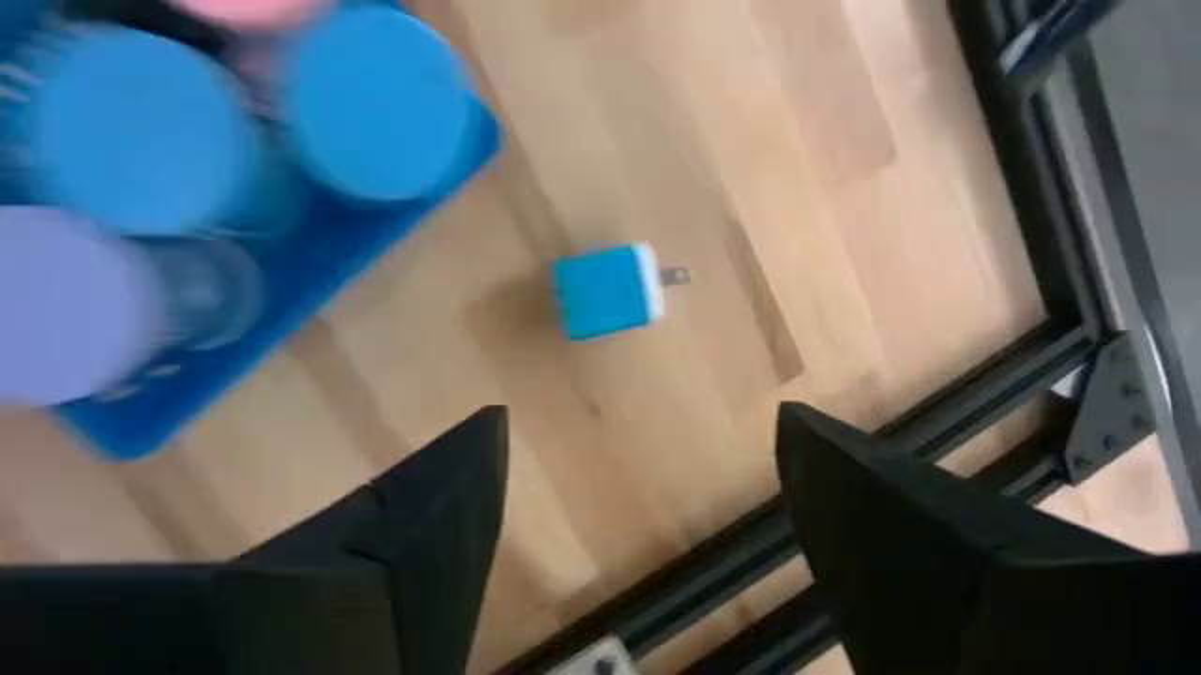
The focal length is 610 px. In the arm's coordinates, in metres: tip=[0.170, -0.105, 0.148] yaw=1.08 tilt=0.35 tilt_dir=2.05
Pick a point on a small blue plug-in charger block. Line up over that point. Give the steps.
Small blue plug-in charger block: at (608, 297)
Spot straight below the gripper: (546, 346)
Error right in the picture ≈ 0.022 m
Error up in the picture ≈ 0.023 m
Picture right, in the arm's axes = (cos(yaw), sin(yaw)) = (cos(1.08), sin(1.08)) = (0.471, 0.882)
Picture up, in the arm's axes = (-sin(yaw), cos(yaw)) = (-0.882, 0.471)
Move = error right × picture right + error up × picture up = 0.022 × (0.471, 0.882) + 0.023 × (-0.882, 0.471) = (-0.010, 0.030) m
Target = tip + move = (0.170, -0.105) + (-0.010, 0.030) = (0.160, -0.075) m
Length of the move = √((-0.010)² + 0.030²) = 0.032 m
Lined up before moving (within 0.02 m)? 0.032 ≥ 0.02, so no
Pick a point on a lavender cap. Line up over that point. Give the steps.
Lavender cap: at (68, 299)
Spot straight below the gripper: (546, 346)
Error right in the picture ≈ -0.123 m
Error up in the picture ≈ 0.024 m
Picture right, in the arm's axes = (cos(yaw), sin(yaw)) = (cos(1.08), sin(1.08)) = (0.471, 0.882)
Picture up, in the arm's axes = (-sin(yaw), cos(yaw)) = (-0.882, 0.471)
Move = error right × picture right + error up × picture up = -0.123 × (0.471, 0.882) + 0.024 × (-0.882, 0.471) = (-0.079, -0.097) m
Target = tip + move = (0.170, -0.105) + (-0.079, -0.097) = (0.091, -0.202) m
Length of the move = √((-0.079)² + (-0.097)²) = 0.125 m
Lined up before moving (within 0.02 m)? 0.125 ≥ 0.02, so no
